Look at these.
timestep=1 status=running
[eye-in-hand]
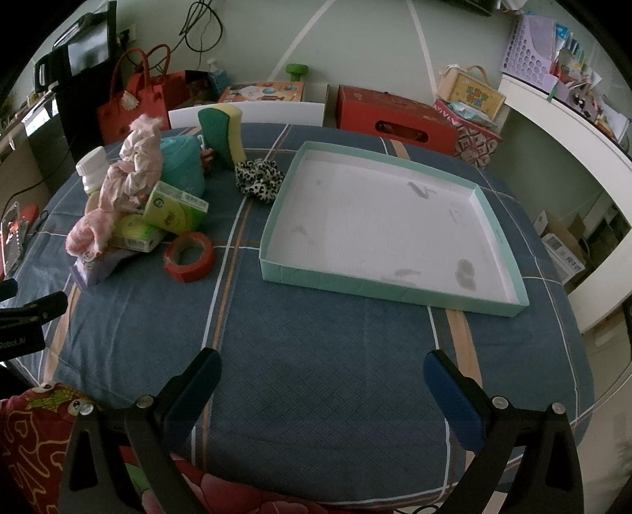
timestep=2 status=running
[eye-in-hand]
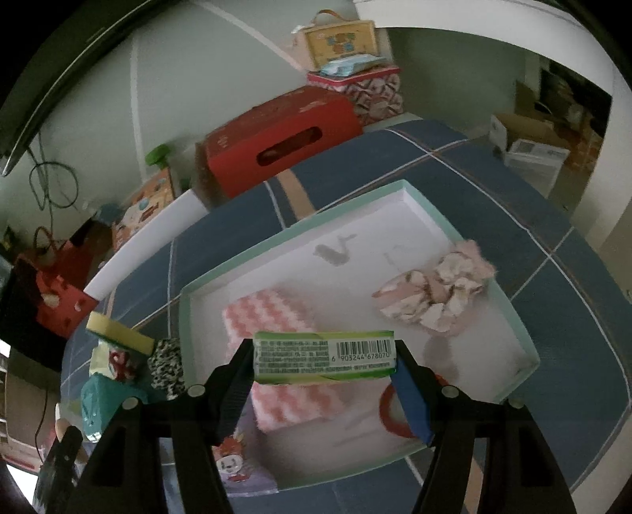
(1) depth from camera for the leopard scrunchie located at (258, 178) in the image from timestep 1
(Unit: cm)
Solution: 26.8 cm
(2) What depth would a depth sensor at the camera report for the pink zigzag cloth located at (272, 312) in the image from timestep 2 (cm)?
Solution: 21.9 cm
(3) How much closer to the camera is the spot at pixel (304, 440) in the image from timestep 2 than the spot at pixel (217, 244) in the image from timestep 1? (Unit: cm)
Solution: 6.4 cm
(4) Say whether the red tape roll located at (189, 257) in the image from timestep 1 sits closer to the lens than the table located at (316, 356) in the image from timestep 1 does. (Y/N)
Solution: N
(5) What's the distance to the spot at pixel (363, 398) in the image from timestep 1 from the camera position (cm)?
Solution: 16.8 cm
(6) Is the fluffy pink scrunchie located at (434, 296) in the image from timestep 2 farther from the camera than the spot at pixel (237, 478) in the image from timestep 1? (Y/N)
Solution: Y
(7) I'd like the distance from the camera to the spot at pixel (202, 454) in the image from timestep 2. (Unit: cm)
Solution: 4.5 cm
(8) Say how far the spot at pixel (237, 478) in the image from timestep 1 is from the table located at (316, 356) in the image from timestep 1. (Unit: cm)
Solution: 11.7 cm
